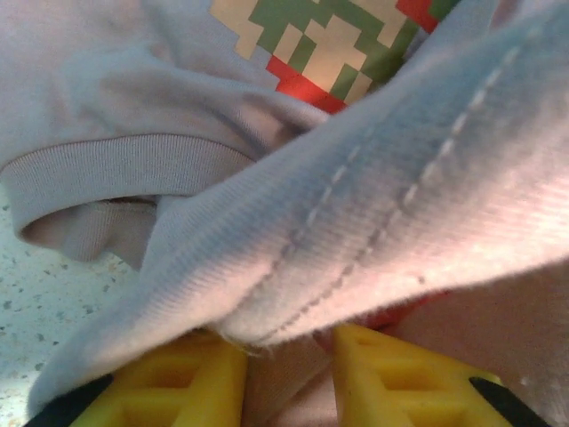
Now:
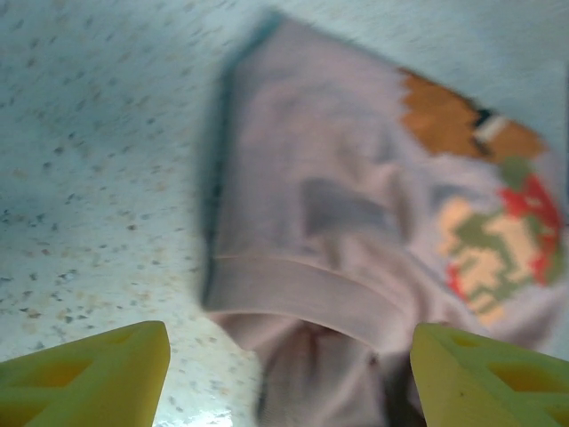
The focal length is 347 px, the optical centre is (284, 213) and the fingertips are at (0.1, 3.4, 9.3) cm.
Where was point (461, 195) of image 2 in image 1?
out of view
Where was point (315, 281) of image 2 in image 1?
[99, 155]
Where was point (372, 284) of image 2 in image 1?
[159, 128]
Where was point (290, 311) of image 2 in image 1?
[77, 197]
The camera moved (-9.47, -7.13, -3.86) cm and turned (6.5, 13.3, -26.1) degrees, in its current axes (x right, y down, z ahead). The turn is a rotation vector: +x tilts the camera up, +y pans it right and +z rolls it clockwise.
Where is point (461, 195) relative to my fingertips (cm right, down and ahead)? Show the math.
Match in image 1: out of view, so can't triangulate
Estimated depth ≈ 17.3 cm
Right of the camera = (x - centre x) × depth / focal length = (461 - 284) × 17.3 / 347 = 8.8 cm
Down from the camera = (y - centre y) × depth / focal length = (195 - 213) × 17.3 / 347 = -0.9 cm
From the fingertips = (right, down, depth) - fingertips = (8.8, -0.9, 17.3) - (0.1, 3.4, 9.3) = (8.7, -4.3, 8.0) cm
Would the fingertips close on that exact spot? no
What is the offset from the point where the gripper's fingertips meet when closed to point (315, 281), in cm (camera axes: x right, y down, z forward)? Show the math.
Match in image 1: (99, 155)
Lens distortion: small
Corrected for the turn = (99, 155) rotated by (-6.5, -13.3, 26.1) degrees = (34, 84)
Disparity in x = 34 - 315 = -281 px
Pixels from centre = 34 - 284 = -250 px
Depth = (focal length × move right - pixels from centre × move ahead) / disparity = (347 × (-9.47) - (-250) × (-3.86)) / (-281) = (-3286.09 - 965) / (-281) = -4251.09 / (-281) = 15.1 cm
Right of the camera = (x - centre x) × depth / focal length = (315 - 284) × 15.1 / 347 = 1.3 cm
Down from the camera = (y - centre y) × depth / focal length = (281 - 213) × 15.1 / 347 = 3.0 cm
From the fingertips = (right, down, depth) - fingertips = (1.3, 3.0, 15.1) - (0.1, 3.4, 9.3) = (1.2, -0.4, 5.8) cm
Would the fingertips close on that exact spot? no
